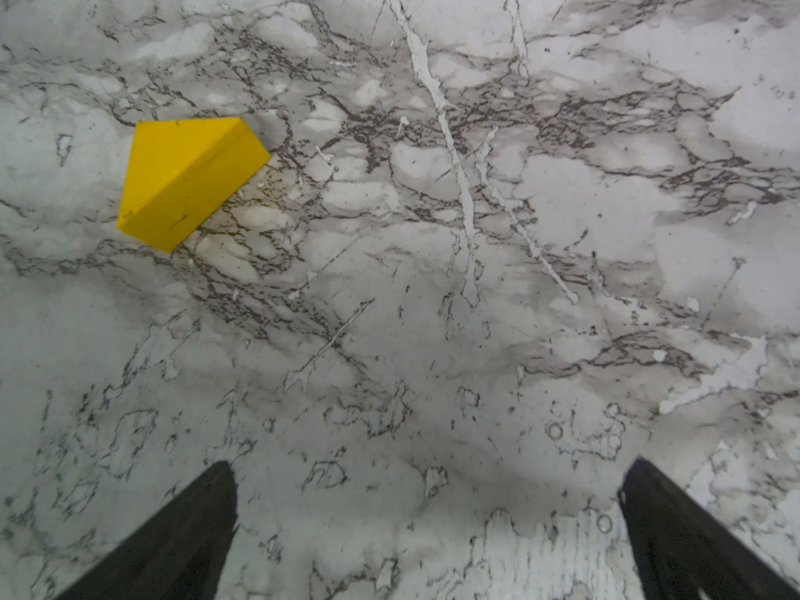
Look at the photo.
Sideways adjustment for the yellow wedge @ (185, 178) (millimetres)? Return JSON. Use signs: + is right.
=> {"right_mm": -89}
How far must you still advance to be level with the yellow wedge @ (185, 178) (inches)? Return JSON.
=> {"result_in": 3.4}
